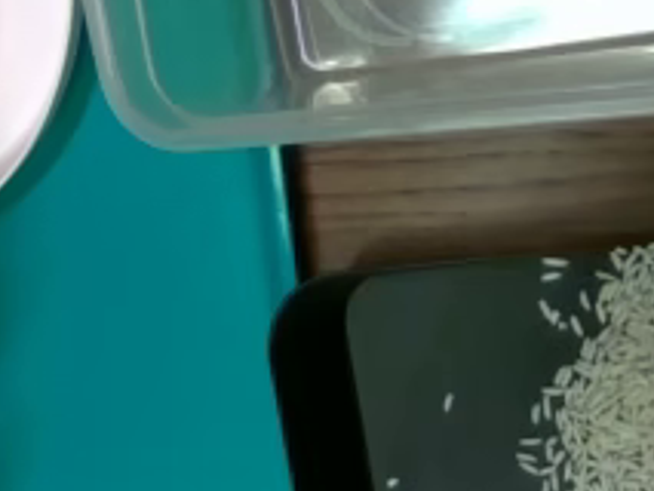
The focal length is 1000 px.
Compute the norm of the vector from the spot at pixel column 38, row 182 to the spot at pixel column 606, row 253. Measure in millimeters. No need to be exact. The Euclidean distance from the spot at pixel column 38, row 182 to the spot at pixel column 606, row 253 measures 197 mm.
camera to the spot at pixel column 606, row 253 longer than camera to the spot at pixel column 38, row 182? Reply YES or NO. NO.
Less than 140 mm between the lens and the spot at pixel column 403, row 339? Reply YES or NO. NO.
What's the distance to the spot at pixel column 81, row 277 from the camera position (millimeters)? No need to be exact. The picture puts the spot at pixel column 81, row 277 at a depth of 358 mm.
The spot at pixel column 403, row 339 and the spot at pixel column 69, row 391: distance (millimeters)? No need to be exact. The Euclidean distance from the spot at pixel column 403, row 339 to the spot at pixel column 69, row 391 measures 132 mm.
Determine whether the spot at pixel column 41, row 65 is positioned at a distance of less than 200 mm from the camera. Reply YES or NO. NO.
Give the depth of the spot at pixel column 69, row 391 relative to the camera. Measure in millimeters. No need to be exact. The spot at pixel column 69, row 391 lies at roughly 369 mm from the camera.
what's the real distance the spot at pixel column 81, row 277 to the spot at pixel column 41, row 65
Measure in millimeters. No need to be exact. The real-world distance between the spot at pixel column 81, row 277 and the spot at pixel column 41, row 65 is approximately 77 mm.
